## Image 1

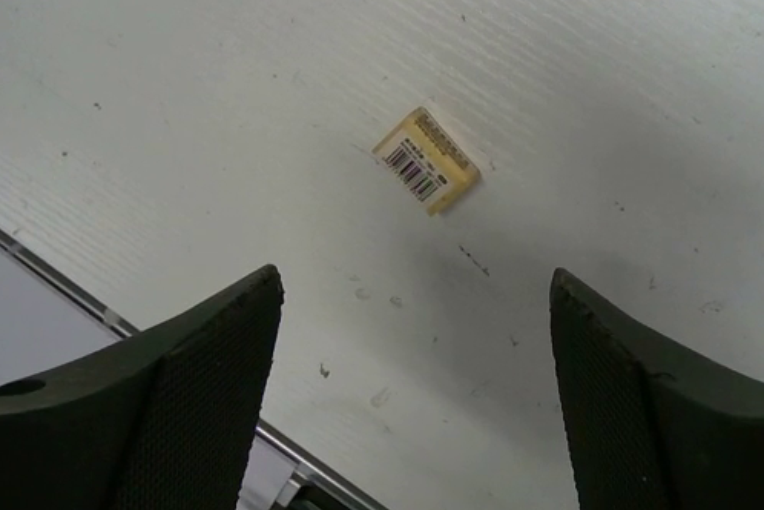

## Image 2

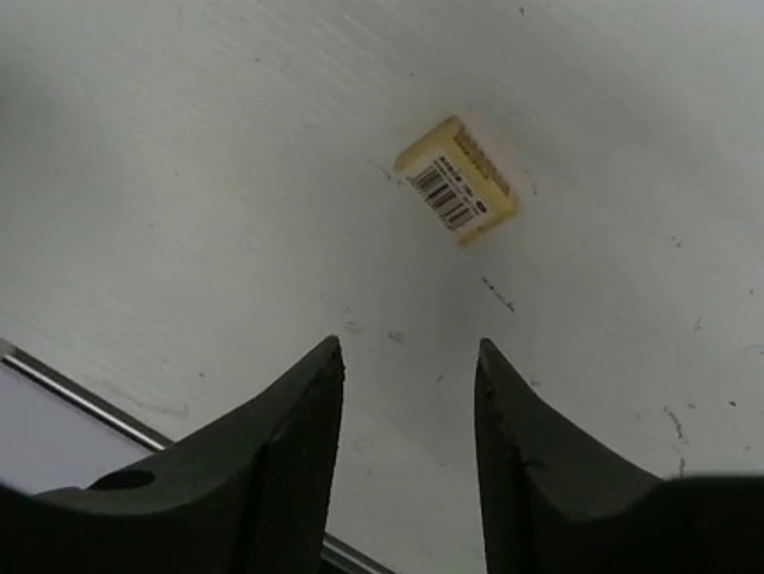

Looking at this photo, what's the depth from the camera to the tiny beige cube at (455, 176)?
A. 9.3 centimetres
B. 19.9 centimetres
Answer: B. 19.9 centimetres
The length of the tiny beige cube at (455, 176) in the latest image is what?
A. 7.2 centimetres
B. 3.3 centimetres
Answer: B. 3.3 centimetres
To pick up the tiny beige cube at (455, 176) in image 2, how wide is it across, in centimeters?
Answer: 2.3 centimetres
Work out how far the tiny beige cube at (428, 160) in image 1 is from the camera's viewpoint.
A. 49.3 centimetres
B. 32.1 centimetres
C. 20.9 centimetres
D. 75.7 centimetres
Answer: C. 20.9 centimetres
